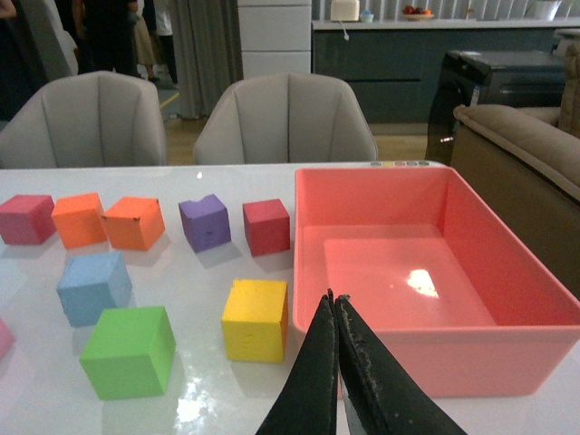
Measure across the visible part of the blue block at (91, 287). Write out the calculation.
Real size: about 8.0 cm
Edges: (60, 298), (128, 276)
Size in pixels = sqrt((128 - 60)^2 + (298 - 276)^2) = 71 px
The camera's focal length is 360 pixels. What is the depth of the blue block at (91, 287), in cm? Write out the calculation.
Distance from the camera = focal length * real size / size in pixels = 360 * 8.0 / 71 = 40.6 cm
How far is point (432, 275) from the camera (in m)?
0.499
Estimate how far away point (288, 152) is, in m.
1.090
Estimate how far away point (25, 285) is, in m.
0.496
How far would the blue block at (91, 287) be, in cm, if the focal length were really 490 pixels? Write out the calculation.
Distance from the camera = focal length * real size / size in pixels = 490 * 8.0 / 71 = 55.2 cm
